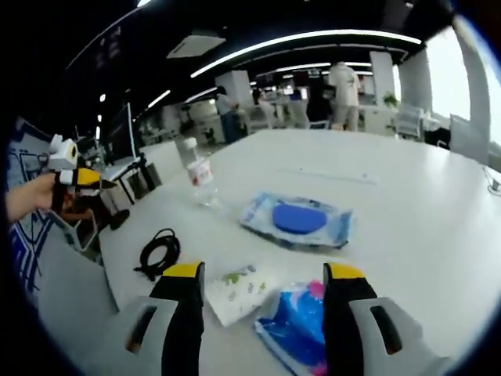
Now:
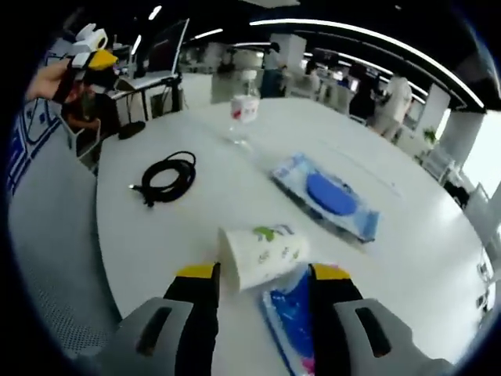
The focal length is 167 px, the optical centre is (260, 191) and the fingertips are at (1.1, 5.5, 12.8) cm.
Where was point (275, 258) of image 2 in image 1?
[243, 295]
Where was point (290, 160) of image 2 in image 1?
[253, 203]
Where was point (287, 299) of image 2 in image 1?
[275, 321]
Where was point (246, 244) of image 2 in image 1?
[216, 291]
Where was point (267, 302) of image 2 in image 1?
[259, 328]
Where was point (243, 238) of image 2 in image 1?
[213, 287]
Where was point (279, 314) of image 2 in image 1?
[273, 335]
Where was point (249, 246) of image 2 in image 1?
[219, 292]
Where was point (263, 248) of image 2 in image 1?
[230, 290]
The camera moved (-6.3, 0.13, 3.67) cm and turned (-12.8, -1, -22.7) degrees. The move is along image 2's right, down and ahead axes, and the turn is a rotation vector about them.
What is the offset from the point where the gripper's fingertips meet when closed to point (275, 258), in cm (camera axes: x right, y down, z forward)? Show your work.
Same point in image 1: (243, 295)
Lens distortion: too large to triangulate
Depth by eye ≈ 13.8 cm
Right of the camera ≈ 1.3 cm
Down from the camera ≈ 6.0 cm
Offset = (right, down, depth) - fingertips = (1.3, 6.0, 13.8) - (1.1, 5.5, 12.8) = (0.2, 0.5, 1.0) cm
If I closed now, would that point be between the fingertips? maybe
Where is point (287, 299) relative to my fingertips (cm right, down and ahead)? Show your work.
Same point in image 1: (275, 321)
Lens distortion: too large to triangulate
Depth by eye ≈ 14.8 cm
Right of the camera ≈ 2.9 cm
Down from the camera ≈ 11.5 cm
Offset = (right, down, depth) - fingertips = (2.9, 11.5, 14.8) - (1.1, 5.5, 12.8) = (1.8, 6.0, 2.0) cm
If I closed now, would that point be between the fingertips? no
